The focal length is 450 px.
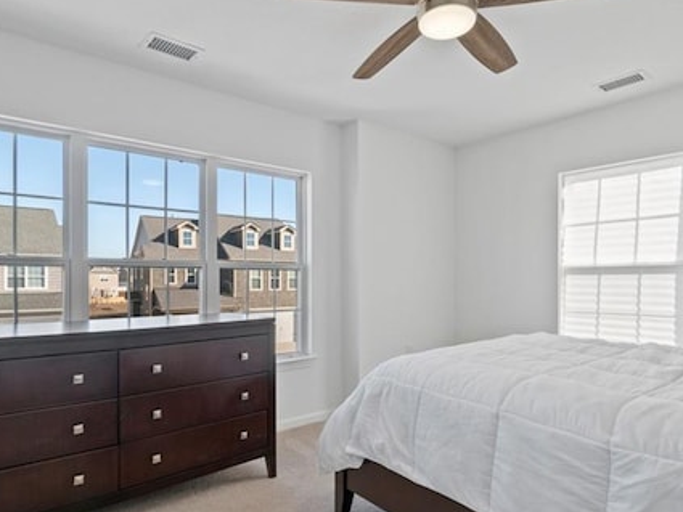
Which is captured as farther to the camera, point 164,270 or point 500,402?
point 164,270

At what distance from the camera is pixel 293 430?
3.66 metres

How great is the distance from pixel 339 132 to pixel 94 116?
205cm

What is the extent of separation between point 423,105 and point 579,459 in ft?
9.98

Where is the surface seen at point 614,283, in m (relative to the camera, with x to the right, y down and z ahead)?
(2.30, 0.24, 3.76)

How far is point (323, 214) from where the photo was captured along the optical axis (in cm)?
411

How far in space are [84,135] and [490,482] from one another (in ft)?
10.0

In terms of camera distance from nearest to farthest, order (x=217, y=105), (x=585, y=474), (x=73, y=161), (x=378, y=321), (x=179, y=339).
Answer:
1. (x=585, y=474)
2. (x=179, y=339)
3. (x=73, y=161)
4. (x=217, y=105)
5. (x=378, y=321)

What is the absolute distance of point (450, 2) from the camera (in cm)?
179

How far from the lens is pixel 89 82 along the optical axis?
9.77ft

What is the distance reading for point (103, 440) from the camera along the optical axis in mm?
2228

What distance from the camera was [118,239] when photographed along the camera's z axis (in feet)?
10.3

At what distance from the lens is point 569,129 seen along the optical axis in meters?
4.04

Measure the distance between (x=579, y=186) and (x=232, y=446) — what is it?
3.56 m

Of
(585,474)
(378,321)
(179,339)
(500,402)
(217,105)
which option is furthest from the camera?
(378,321)

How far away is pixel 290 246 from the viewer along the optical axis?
401 centimetres

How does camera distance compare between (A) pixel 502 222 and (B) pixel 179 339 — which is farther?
(A) pixel 502 222

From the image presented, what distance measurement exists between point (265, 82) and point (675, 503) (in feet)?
10.7

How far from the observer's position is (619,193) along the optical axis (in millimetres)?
3782

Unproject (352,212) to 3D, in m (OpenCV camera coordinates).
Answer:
(0.10, -0.38, 4.12)

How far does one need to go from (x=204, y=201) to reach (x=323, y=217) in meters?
1.08

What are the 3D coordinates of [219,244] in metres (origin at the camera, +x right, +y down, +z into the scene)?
(-0.96, -0.08, 3.59)

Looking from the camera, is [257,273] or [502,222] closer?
[257,273]
